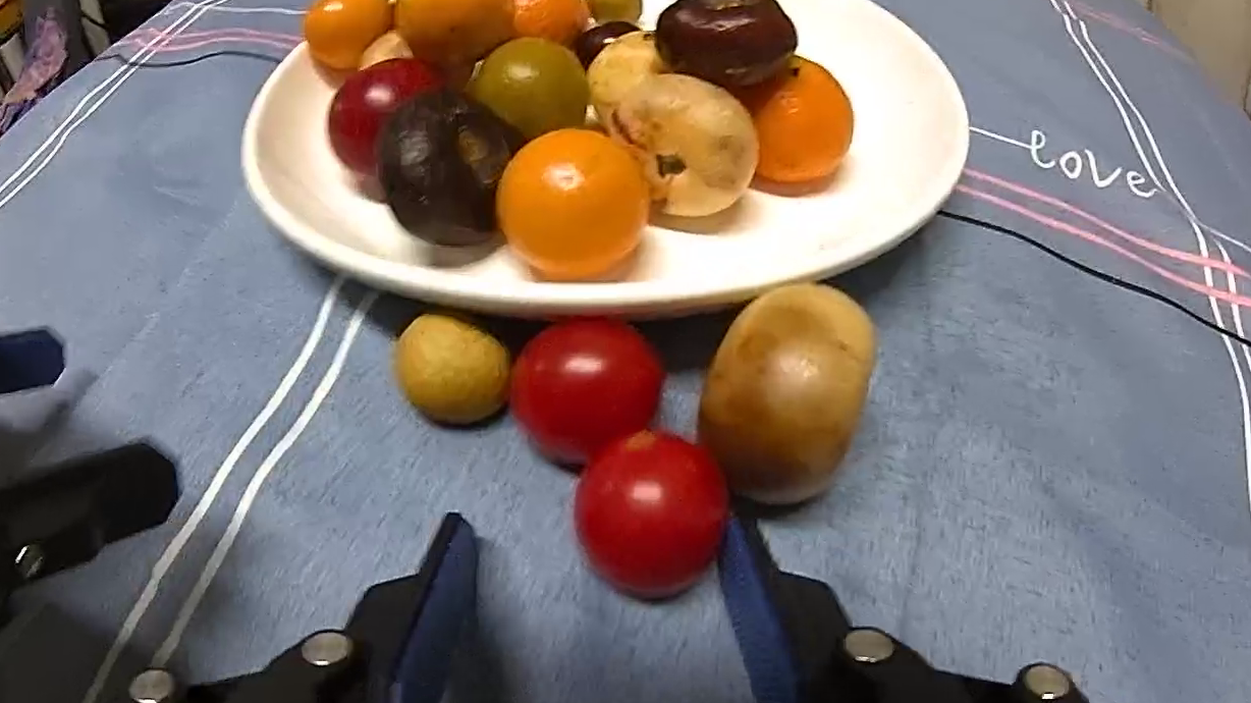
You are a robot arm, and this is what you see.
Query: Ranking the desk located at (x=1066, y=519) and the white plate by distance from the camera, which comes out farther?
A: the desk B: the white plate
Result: B
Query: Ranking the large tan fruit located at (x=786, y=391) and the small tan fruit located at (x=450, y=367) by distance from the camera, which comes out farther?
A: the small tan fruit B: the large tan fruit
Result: A
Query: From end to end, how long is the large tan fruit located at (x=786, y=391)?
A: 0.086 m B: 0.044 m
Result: B
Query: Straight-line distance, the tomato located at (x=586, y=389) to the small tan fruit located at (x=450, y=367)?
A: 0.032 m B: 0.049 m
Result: A
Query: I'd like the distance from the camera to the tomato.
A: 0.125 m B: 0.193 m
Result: A
